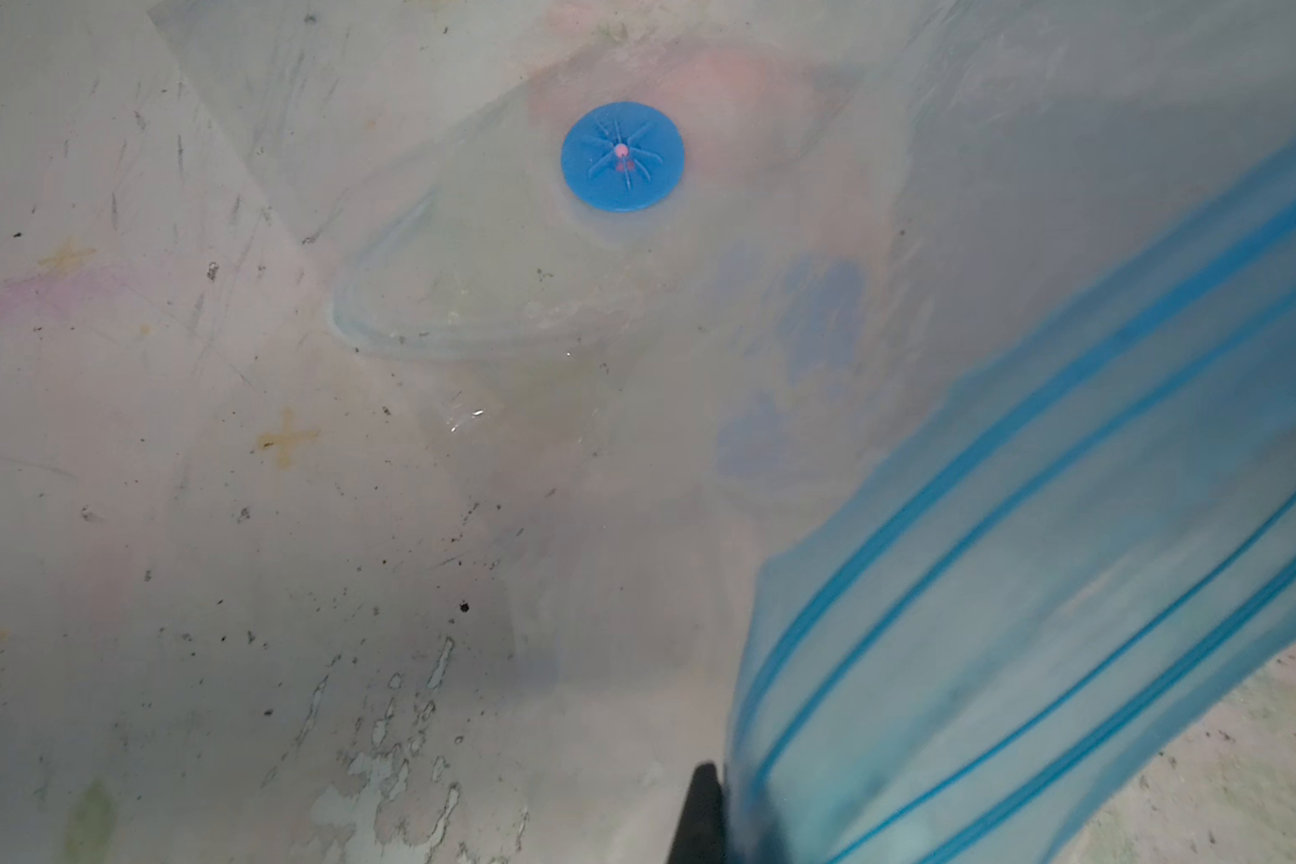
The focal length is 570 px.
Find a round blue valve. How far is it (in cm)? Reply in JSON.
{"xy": [623, 145], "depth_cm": 25.5}
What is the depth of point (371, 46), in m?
0.27
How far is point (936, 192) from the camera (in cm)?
24.8
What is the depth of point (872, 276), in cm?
23.8
